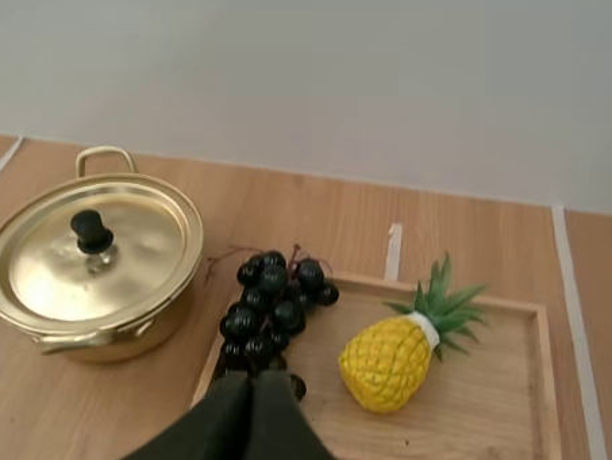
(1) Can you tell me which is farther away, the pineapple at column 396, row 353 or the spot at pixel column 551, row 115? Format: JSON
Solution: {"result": "spot at pixel column 551, row 115"}
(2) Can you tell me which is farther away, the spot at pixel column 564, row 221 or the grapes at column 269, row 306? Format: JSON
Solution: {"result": "spot at pixel column 564, row 221"}
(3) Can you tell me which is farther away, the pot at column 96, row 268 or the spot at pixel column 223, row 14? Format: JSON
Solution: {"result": "spot at pixel column 223, row 14"}
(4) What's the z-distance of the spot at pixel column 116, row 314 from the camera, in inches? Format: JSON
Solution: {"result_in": 14.5}
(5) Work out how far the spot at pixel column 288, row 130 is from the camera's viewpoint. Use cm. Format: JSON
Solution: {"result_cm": 54.9}
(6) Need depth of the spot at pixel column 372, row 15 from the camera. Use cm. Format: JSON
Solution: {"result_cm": 44.2}
